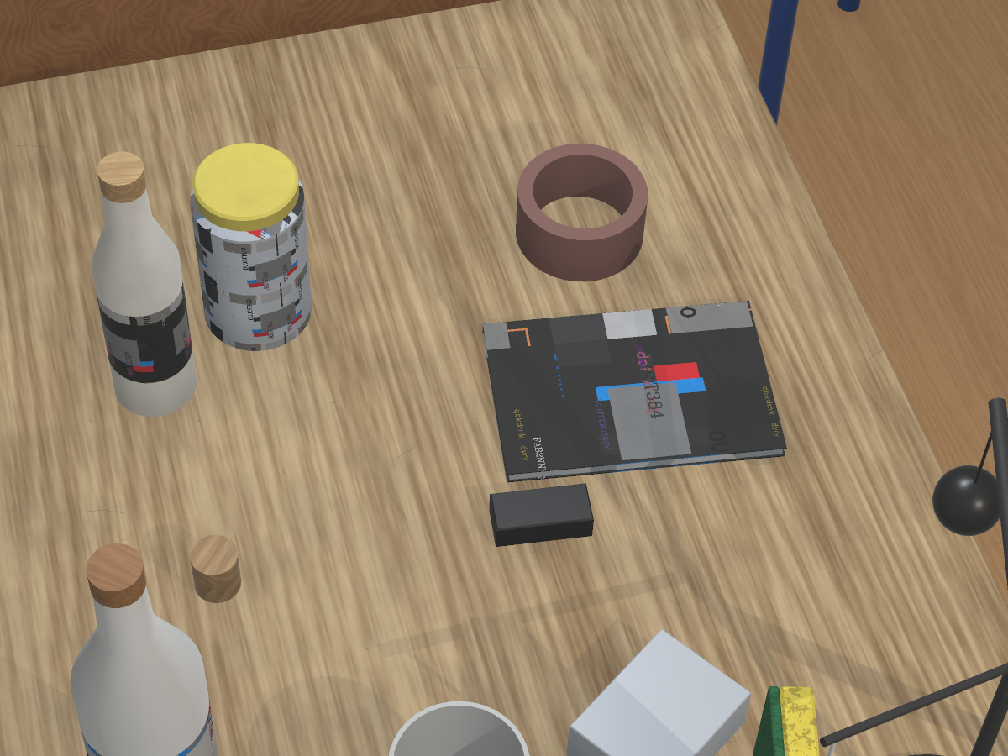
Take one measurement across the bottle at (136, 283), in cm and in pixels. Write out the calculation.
Actual size ≈ 5.8 cm
Endpoints: (96, 291), (181, 276)
Apparent size = sqrt((181 - 96)^2 + (291 - 276)^2) = 86 px
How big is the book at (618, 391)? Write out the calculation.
Actual size ≈ 20.3 cm
Endpoints: (494, 403), (767, 377)
Apparent size = sqrt((767 - 494)^2 + (403 - 377)^2) = 274 px
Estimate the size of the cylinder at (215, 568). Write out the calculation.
Actual size ≈ 4.7 cm
Endpoints: (211, 535), (220, 602)
Apparent size = sqrt((220 - 211)^2 + (602 - 535)^2) = 68 px
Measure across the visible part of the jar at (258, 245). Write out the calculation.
Actual size ≈ 7.8 cm
Endpoints: (197, 253), (307, 240)
Apparent size = sqrt((307 - 197)^2 + (253 - 240)^2) = 111 px
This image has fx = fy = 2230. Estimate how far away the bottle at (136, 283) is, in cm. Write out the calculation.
Depth = focal length * actual size / apparent size = 2230 * 5.8 / 86 = 150.4 cm
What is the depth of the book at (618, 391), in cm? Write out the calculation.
Depth = focal length * actual size / apparent size = 2230 * 20.3 / 274 = 165.2 cm
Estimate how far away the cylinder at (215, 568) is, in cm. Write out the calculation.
Depth = focal length * actual size / apparent size = 2230 * 4.7 / 68 = 154.1 cm
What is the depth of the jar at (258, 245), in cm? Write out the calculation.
Depth = focal length * actual size / apparent size = 2230 * 7.8 / 111 = 156.7 cm
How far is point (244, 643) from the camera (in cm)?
150.4
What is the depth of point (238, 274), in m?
1.580
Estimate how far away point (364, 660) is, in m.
1.498
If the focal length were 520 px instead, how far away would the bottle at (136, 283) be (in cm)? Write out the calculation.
Depth = focal length * actual size / apparent size = 520 * 5.8 / 86 = 35.1 cm
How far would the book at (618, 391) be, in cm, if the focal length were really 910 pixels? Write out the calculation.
Depth = focal length * actual size / apparent size = 910 * 20.3 / 274 = 67.4 cm
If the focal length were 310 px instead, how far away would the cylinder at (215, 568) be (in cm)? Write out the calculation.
Depth = focal length * actual size / apparent size = 310 * 4.7 / 68 = 21.4 cm
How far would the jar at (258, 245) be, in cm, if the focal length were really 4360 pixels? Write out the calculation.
Depth = focal length * actual size / apparent size = 4360 * 7.8 / 111 = 306.4 cm
